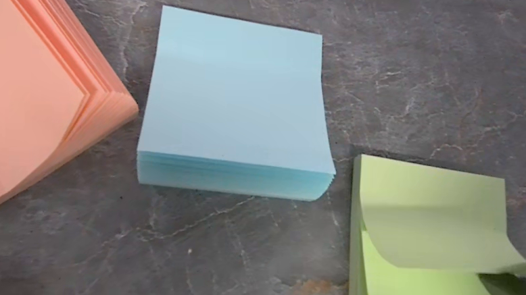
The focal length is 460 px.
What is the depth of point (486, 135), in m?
0.24
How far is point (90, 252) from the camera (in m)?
0.18
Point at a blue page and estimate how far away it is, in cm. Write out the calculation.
Pixel: (234, 100)
Opposite edges: (151, 79), (322, 99)
Span in the image = sqrt((322 - 151)**2 + (99 - 79)**2) = 172 px
Physical span ~ 7.5 cm
Depth = focal length * physical span / span in the image = 460 * 7.5 / 172 = 20.1 cm
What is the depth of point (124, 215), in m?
0.19
